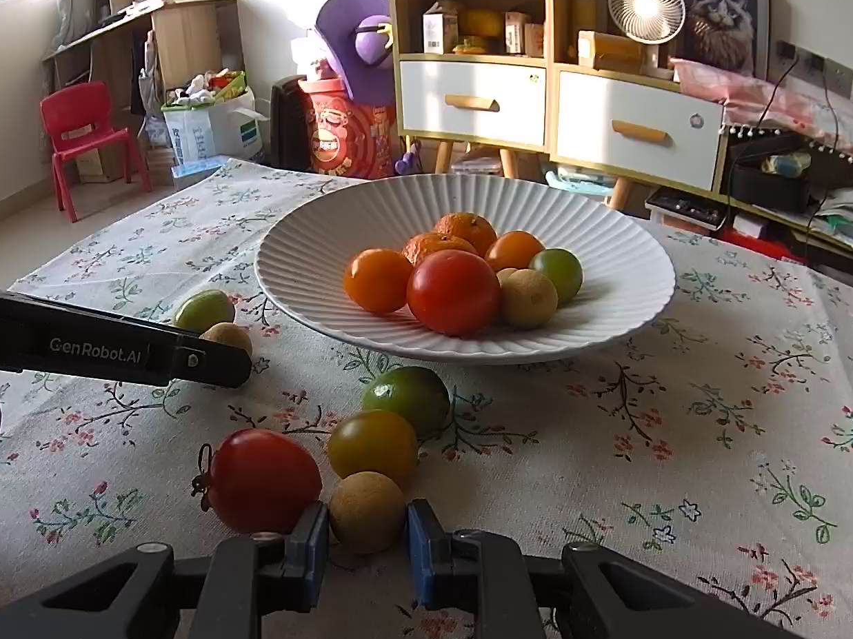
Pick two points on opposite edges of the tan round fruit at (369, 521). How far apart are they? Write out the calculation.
Real size ≈ 2.5 cm
Edge pixels: (362, 472), (374, 554)
Size in the image = √((374 − 362)² + (554 − 472)²) = 83 px
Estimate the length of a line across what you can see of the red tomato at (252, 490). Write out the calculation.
Real size ≈ 3.6 cm
Edge pixels: (223, 524), (294, 442)
Size in the image = √((294 − 223)² + (524 − 442)²) = 108 px
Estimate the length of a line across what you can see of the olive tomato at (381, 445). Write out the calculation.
Real size ≈ 3.1 cm
Edge pixels: (328, 440), (417, 449)
Size in the image = √((417 − 328)² + (449 − 440)²) = 89 px
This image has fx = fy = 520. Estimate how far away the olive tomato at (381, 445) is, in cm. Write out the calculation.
Distance = focal length × real size ÷ size in the image = 520 × 3.1 ÷ 89 = 18.1 cm
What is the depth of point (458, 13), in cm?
97.8
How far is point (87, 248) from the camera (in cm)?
39.7
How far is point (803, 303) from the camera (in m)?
0.248
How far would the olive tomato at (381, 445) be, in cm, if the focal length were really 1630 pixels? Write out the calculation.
Distance = focal length × real size ÷ size in the image = 1630 × 3.1 ÷ 89 = 56.8 cm
